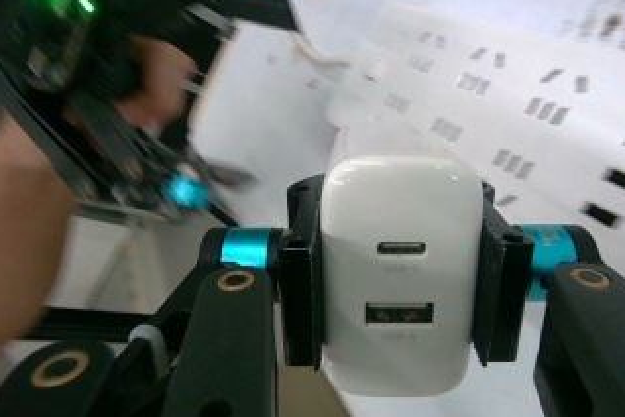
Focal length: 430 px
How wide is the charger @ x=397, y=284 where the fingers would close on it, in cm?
My estimate is 3.0 cm.
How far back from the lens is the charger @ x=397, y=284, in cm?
Depth: 8.6 cm.
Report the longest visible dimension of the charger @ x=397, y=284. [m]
I'd put the charger @ x=397, y=284 at 0.053 m.
